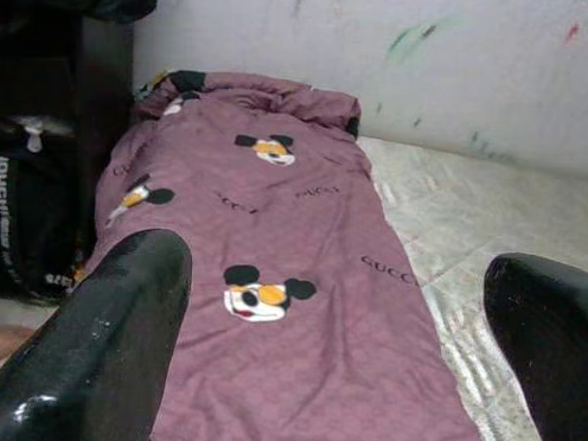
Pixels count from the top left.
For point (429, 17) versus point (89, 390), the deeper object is point (429, 17).
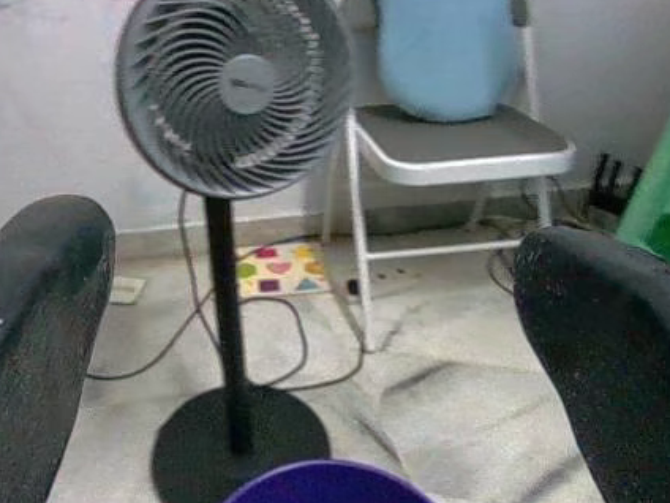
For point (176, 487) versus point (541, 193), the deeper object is point (541, 193).
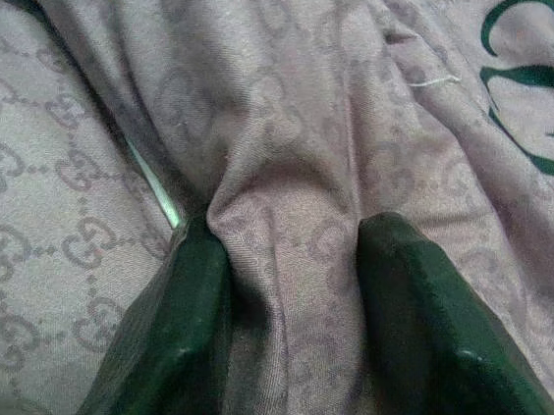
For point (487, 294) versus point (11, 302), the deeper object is point (487, 294).
